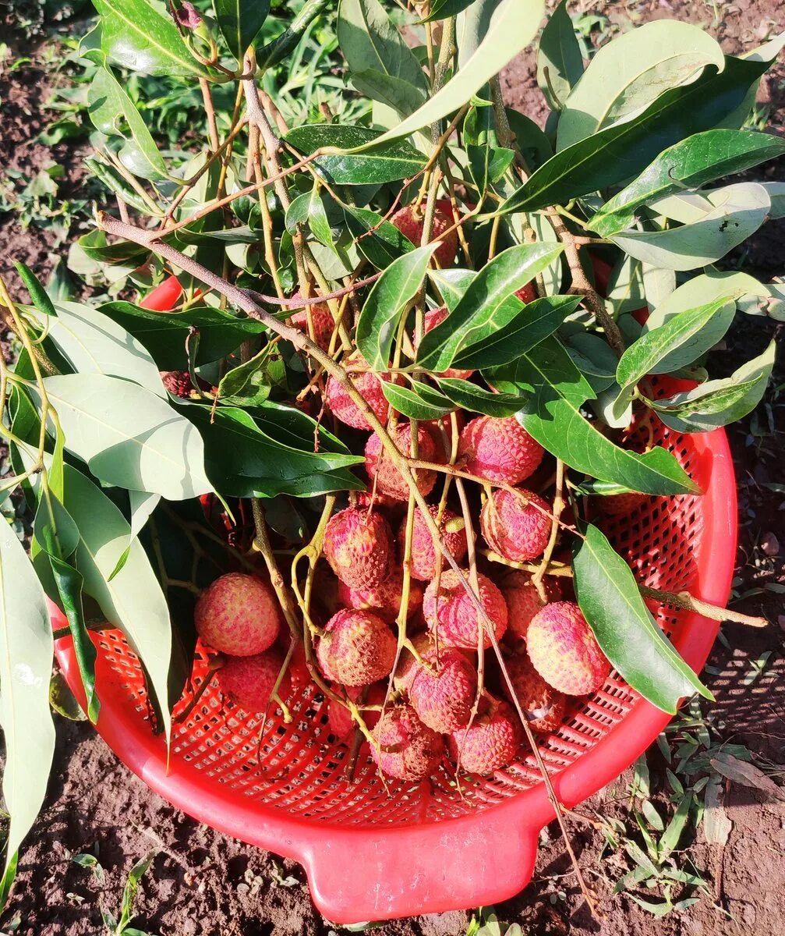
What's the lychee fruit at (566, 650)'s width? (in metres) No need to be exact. roughly 0.03 metres
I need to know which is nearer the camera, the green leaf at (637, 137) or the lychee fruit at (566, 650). the green leaf
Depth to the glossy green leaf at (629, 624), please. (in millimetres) roughly 478 millimetres
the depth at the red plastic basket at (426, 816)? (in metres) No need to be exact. roughly 0.55 metres
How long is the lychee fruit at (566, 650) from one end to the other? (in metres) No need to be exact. roughly 0.04 metres
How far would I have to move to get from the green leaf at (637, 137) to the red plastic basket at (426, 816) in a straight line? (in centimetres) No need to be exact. roughly 32 centimetres
